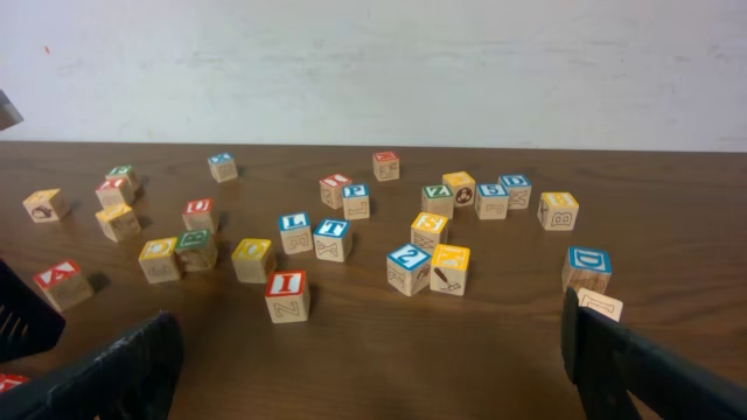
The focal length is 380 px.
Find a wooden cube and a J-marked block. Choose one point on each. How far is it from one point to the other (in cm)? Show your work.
Wooden cube: at (286, 296), depth ~ 30.1 cm
J-marked block: at (587, 268), depth ~ 31.3 cm
Difference across the image ~ 24.8 cm
Depth difference = 31.3 - 30.1 = 1.2 cm
Distance = sqrt(difference across the image**2 + depth difference**2) = sqrt(24.8**2 + 1.2**2) = 24.8 cm
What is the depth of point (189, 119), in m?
0.666
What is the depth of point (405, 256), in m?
0.332
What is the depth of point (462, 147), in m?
0.597
